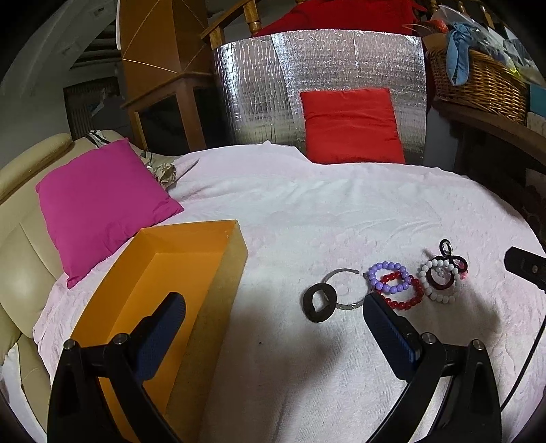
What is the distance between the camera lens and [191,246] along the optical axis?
0.330 m

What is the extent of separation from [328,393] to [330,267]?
0.169 metres

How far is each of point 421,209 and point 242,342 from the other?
402mm

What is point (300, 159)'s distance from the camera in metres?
0.635

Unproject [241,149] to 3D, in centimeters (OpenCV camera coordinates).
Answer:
(-10.4, -28.2, 65.4)

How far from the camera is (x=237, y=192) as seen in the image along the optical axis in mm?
566

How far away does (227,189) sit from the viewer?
57.7 cm

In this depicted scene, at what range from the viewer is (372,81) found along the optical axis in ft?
2.192

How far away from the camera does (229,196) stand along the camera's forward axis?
1.824 ft

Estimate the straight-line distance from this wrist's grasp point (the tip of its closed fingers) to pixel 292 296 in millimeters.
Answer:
132

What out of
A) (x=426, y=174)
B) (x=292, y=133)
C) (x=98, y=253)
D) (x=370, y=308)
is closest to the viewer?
(x=370, y=308)

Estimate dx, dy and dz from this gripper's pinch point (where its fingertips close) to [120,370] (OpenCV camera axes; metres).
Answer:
(-0.049, 0.010, -0.087)

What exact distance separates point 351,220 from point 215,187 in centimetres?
40.2

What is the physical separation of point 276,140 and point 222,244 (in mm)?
827

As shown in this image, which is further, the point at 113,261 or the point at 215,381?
the point at 113,261

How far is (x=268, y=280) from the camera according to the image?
0.282 m

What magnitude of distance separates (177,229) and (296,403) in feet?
0.956

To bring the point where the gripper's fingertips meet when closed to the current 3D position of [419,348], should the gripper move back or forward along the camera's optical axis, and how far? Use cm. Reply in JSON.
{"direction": "back", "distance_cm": 7.5}

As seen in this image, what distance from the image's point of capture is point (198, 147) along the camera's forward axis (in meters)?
0.873

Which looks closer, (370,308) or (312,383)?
(370,308)

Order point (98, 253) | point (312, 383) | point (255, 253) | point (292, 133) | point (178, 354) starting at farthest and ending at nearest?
point (292, 133), point (98, 253), point (255, 253), point (178, 354), point (312, 383)

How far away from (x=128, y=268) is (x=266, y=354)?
10.40 inches

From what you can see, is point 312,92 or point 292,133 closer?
point 312,92

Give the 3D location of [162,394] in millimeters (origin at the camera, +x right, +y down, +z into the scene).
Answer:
(-120, 175, 155)

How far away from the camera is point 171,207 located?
0.519 m

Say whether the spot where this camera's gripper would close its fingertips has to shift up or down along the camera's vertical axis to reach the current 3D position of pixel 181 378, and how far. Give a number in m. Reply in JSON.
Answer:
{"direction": "down", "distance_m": 0.085}

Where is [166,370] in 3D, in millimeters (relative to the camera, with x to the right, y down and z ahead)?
(-122, 157, 179)
